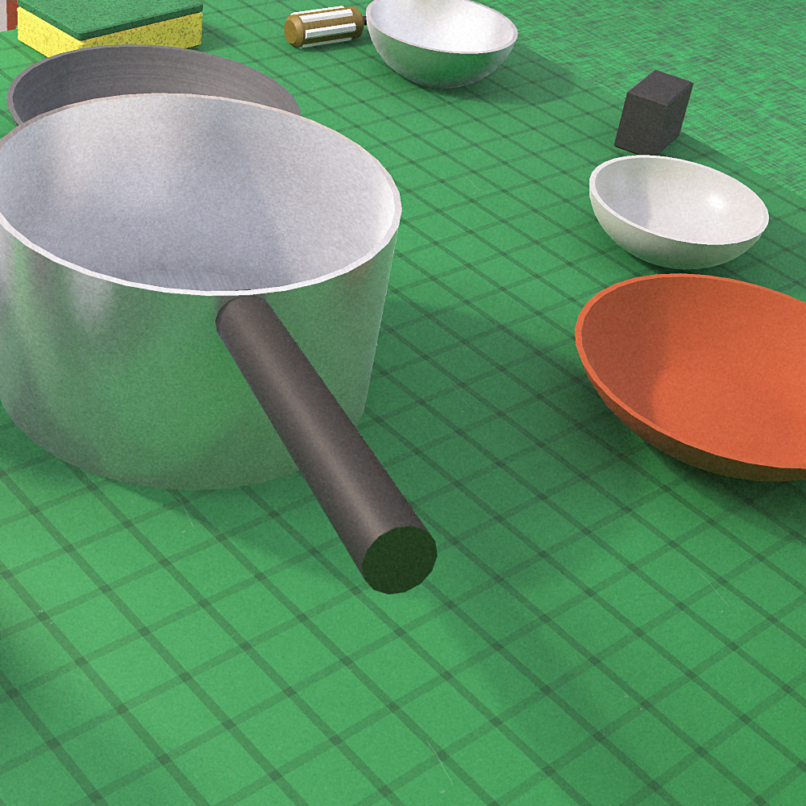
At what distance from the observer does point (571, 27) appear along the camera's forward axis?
2848 mm

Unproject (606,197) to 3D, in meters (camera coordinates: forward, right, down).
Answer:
(0.798, 0.115, -0.116)

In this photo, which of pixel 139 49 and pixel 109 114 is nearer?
pixel 109 114

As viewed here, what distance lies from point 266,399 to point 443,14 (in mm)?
569

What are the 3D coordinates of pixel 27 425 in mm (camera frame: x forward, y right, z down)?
(582, -154, 9)

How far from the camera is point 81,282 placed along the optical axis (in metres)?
0.52

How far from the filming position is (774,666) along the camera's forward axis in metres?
0.54

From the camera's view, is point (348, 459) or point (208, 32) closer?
point (348, 459)

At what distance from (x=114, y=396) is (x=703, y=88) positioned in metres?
2.33

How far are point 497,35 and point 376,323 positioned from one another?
16.45 inches

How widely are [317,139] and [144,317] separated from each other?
0.16 meters

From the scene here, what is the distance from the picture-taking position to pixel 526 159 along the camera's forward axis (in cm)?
85.9

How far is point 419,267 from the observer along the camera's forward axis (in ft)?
2.42

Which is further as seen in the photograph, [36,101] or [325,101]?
[325,101]

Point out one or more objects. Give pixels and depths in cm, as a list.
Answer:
- bowl (441, 33): 96.4 cm
- screwdriver (324, 27): 94.0 cm

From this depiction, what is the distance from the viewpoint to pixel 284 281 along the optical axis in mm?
689

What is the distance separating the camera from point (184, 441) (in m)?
0.56

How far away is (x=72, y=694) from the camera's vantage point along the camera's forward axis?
0.48m
